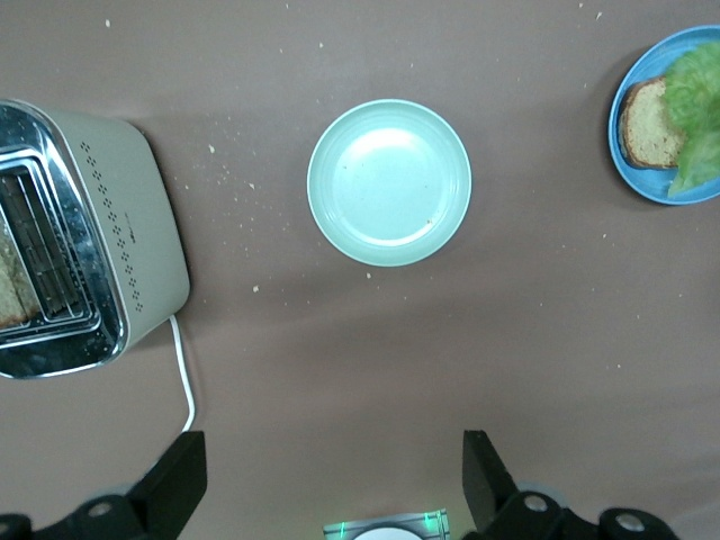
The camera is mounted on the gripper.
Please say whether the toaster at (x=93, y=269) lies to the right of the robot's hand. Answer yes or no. no
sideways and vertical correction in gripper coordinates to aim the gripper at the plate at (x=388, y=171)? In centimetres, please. 4.1 right and 15.7 up
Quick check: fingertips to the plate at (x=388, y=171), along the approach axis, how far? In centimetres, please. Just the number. 39.1
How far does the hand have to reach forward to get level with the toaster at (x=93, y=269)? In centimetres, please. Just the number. 23.1
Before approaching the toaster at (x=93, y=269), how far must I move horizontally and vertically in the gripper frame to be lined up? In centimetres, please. 23.4 left and 4.7 up
